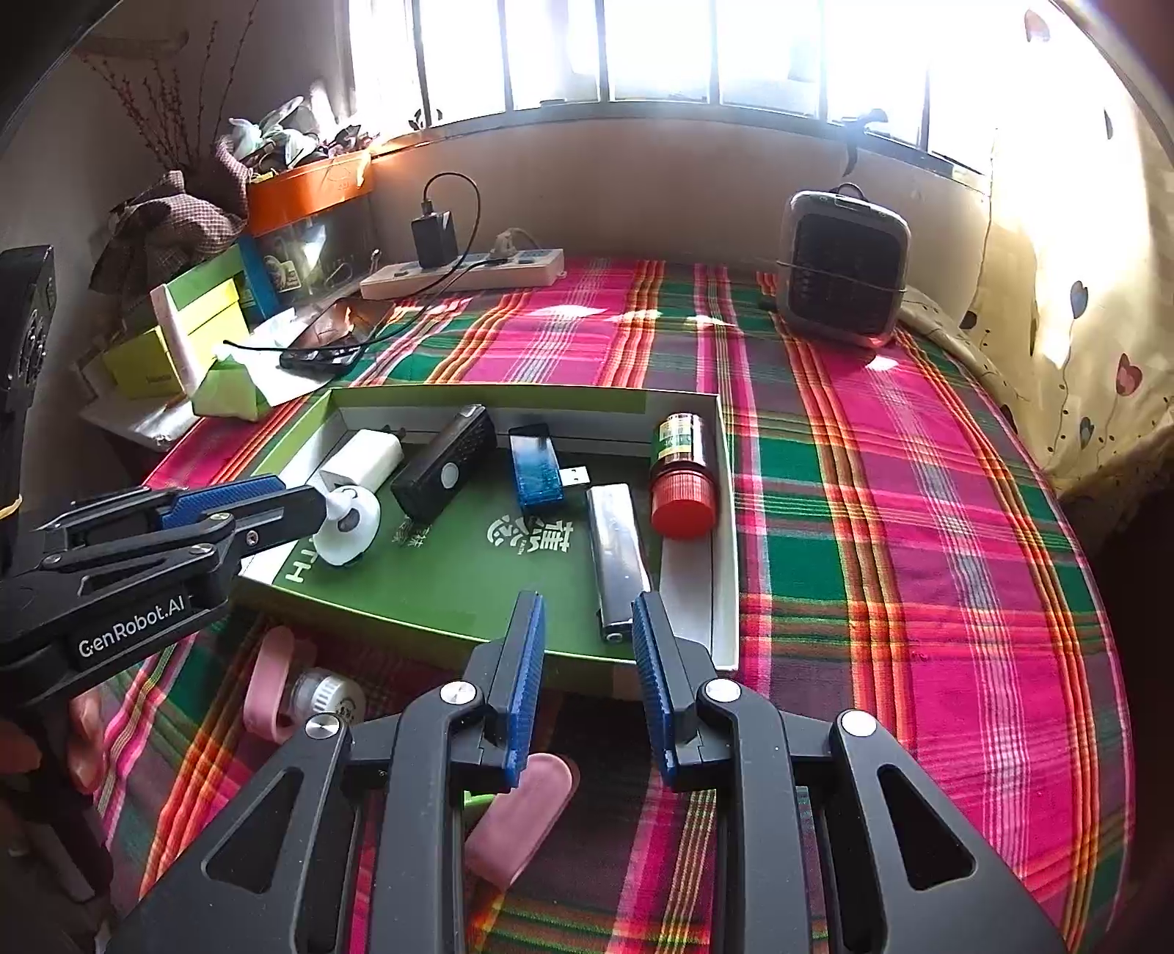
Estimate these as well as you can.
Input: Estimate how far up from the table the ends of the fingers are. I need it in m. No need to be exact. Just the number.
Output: 0.04
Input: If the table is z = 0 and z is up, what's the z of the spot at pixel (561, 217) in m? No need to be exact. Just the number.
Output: 0.05
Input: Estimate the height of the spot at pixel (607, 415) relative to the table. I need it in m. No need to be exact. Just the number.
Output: 0.02
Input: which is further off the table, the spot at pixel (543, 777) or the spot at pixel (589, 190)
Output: spot at pixel (589, 190)
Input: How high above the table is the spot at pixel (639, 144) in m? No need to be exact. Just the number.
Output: 0.16
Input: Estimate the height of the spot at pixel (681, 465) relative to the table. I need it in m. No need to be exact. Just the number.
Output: 0.03
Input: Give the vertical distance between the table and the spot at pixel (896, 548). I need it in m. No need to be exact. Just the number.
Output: 0.00
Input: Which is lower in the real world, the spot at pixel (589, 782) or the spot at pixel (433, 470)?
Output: spot at pixel (589, 782)
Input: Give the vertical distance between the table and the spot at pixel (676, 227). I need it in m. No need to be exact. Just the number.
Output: 0.04
